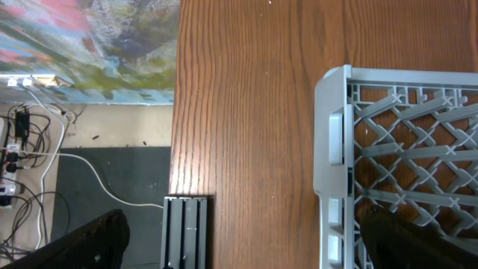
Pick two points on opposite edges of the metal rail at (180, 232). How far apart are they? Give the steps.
Physical size ≈ 5.9 cm
Opposite edges: (162, 232), (206, 232)
Size in pixels = 206 − 162 = 44 px
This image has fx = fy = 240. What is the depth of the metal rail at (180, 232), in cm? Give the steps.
Distance = focal length × physical size ÷ size in pixels = 240 × 5.9 ÷ 44 = 32.2 cm
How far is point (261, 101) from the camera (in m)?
0.36
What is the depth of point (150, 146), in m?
1.30
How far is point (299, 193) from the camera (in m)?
0.34
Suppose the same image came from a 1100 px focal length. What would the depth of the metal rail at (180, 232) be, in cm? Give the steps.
Distance = focal length × physical size ÷ size in pixels = 1100 × 5.9 ÷ 44 = 147.5 cm
